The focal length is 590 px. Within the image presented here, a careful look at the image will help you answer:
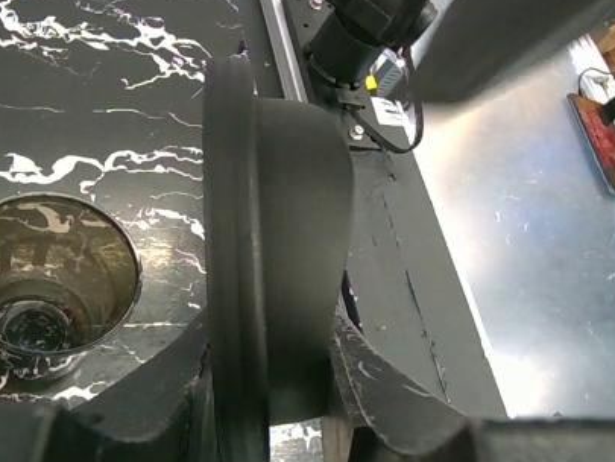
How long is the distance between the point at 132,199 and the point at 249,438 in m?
0.360

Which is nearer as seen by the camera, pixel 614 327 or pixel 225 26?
pixel 225 26

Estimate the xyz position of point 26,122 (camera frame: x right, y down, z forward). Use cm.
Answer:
(-20.4, -7.9, 42.2)

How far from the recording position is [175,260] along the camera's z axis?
0.424 m

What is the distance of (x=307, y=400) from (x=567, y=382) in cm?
50.5

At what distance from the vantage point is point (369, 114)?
0.587 m

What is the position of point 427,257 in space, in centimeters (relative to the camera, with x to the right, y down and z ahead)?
(10.7, 2.4, 53.6)

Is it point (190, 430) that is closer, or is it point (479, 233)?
point (190, 430)

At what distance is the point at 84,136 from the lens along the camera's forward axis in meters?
0.439

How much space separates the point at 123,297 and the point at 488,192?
0.436 meters

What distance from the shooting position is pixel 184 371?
0.094 metres

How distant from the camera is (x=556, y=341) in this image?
0.563 m

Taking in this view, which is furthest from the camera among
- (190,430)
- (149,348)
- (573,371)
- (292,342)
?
(573,371)

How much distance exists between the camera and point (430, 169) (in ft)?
1.979

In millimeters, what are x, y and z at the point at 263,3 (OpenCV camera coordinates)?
(-47, -239, 625)

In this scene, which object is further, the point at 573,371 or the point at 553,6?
the point at 573,371

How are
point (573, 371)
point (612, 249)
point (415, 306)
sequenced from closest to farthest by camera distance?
1. point (415, 306)
2. point (573, 371)
3. point (612, 249)

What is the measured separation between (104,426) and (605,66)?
102.1 centimetres

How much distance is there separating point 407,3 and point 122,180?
0.268 m

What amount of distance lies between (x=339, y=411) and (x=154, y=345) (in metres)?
0.312

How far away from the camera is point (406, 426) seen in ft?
0.240

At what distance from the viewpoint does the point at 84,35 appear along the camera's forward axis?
1.598 ft

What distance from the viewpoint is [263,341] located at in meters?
0.092
